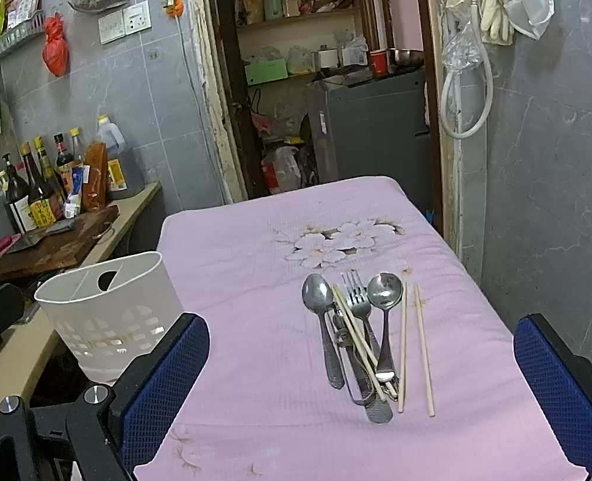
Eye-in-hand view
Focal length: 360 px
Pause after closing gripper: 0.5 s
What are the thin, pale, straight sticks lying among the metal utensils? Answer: Chopsticks
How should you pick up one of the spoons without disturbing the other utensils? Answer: Grip its handle and lift slowly
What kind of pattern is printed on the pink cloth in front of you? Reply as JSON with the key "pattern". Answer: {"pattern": "floral"}
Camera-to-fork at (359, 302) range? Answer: 430 millimetres.
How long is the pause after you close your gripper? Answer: 0.5 s
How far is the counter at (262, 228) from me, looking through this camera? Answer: 658 millimetres.
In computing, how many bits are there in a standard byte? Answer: Eight bits
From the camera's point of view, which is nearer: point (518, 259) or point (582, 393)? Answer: Point (582, 393).
